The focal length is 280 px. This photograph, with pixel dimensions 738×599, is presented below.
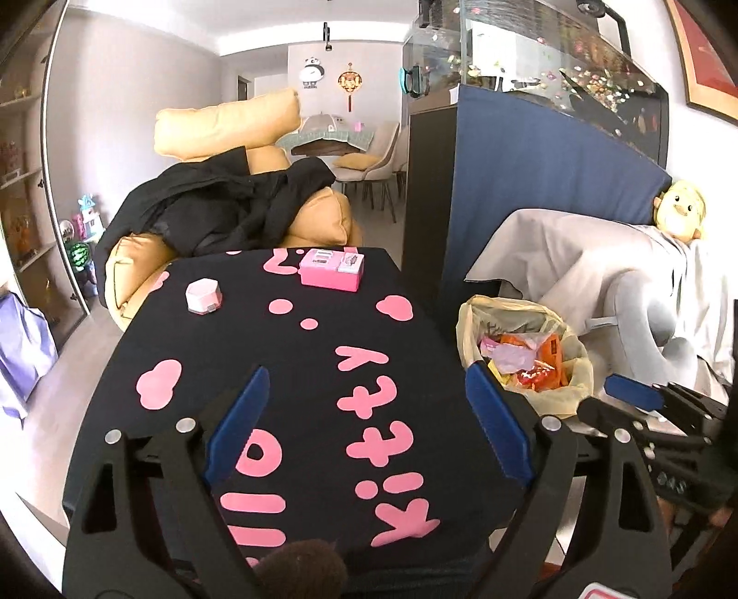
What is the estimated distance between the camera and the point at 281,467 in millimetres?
235

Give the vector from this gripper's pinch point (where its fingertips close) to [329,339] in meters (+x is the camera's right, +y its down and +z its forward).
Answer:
(-0.054, 0.031, 0.277)

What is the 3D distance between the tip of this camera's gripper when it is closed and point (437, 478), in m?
0.196

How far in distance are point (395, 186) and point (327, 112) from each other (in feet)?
6.180

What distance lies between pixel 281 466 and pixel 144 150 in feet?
10.220

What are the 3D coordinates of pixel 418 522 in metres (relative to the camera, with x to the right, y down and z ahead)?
(0.047, 0.207, 0.192)

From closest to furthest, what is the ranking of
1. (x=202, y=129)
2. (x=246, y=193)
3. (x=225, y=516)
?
(x=225, y=516)
(x=246, y=193)
(x=202, y=129)

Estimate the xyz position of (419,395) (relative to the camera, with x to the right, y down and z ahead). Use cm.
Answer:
(6.5, 12.5, 33.1)

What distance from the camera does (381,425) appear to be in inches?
11.47

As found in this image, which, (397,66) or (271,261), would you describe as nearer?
(271,261)

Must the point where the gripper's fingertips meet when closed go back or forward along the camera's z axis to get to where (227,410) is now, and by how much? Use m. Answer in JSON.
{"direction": "back", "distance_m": 0.053}

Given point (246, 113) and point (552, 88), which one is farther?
point (246, 113)

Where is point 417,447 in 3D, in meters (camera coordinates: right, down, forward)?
(0.055, 0.164, 0.268)

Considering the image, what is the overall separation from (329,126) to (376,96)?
1.808m

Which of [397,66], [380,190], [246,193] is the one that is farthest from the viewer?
[397,66]

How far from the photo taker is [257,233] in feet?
2.368

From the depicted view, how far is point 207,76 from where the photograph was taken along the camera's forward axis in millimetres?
2685

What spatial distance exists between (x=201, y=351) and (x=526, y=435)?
0.409 metres

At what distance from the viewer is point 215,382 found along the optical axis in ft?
1.033

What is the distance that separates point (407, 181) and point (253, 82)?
566.7 centimetres

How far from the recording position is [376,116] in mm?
3779

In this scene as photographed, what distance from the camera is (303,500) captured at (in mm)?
208

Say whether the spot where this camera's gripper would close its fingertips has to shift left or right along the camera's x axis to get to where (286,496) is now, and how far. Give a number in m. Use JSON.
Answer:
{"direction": "left", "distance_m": 0.075}

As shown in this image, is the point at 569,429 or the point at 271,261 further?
the point at 271,261

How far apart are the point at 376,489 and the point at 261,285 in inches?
16.27

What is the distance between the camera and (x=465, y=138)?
19.76 inches

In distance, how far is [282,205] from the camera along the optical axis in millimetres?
702
